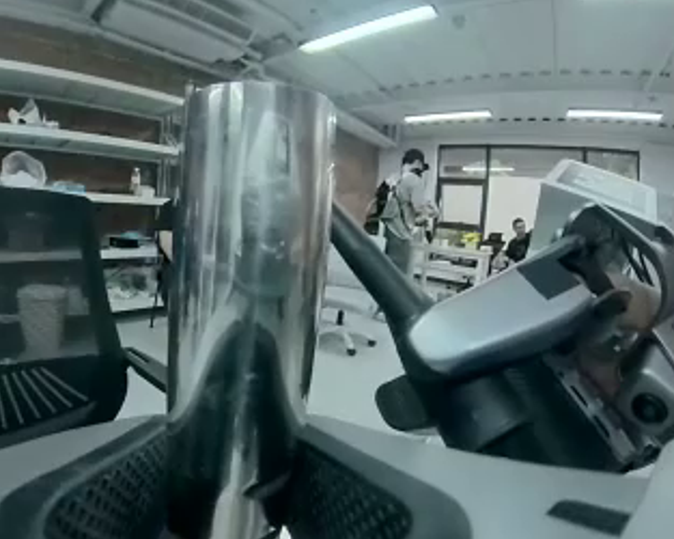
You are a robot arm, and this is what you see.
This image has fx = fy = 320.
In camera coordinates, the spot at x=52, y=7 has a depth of 65 in.
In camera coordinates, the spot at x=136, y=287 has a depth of 102 in.
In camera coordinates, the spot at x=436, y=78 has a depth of 176 in.
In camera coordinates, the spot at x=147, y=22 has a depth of 86 in.
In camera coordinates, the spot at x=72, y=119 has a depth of 83 in.
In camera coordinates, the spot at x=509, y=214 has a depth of 257 in.
